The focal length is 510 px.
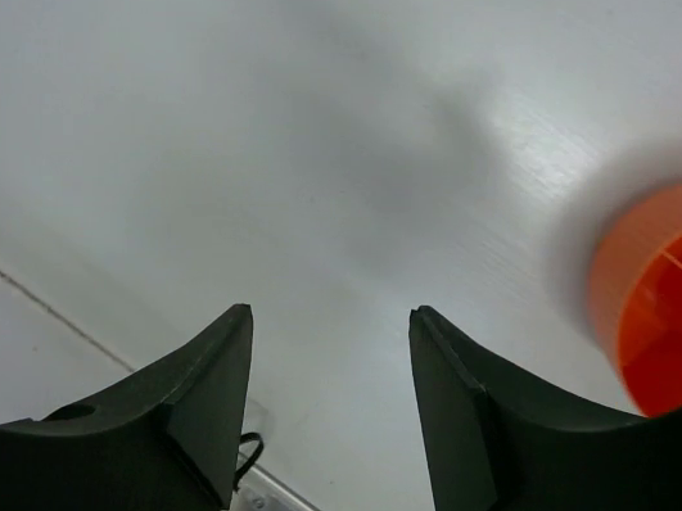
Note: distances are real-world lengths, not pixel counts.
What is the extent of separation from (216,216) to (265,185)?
0.050 m

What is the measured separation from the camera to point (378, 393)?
0.417 m

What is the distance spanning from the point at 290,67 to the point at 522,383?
32.0 cm

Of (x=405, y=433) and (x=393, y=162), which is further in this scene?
(x=405, y=433)

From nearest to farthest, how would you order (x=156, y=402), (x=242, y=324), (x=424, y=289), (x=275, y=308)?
(x=156, y=402) < (x=242, y=324) < (x=424, y=289) < (x=275, y=308)

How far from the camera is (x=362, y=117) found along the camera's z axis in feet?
1.171

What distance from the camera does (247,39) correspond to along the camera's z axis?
0.359 metres

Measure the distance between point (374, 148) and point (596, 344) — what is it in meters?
0.215

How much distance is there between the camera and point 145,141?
15.72 inches

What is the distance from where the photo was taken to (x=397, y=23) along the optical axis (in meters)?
0.335

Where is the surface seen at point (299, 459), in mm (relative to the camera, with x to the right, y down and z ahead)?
(-37, 181, 453)

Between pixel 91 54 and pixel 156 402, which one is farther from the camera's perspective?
pixel 91 54

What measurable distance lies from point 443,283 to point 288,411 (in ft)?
0.588

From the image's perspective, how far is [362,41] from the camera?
0.343 m

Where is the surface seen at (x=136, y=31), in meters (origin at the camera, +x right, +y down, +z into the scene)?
(-0.155, -0.170, 0.375)

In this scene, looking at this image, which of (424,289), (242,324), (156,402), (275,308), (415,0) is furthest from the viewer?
(275,308)

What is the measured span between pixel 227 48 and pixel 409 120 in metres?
0.143

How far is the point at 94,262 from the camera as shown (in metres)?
0.443

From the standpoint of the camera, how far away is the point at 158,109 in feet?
1.277

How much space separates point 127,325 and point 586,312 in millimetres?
380

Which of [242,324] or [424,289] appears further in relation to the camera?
[424,289]

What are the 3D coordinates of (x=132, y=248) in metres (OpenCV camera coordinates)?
(-0.178, -0.006, 0.430)

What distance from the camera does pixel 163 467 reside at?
74 millimetres
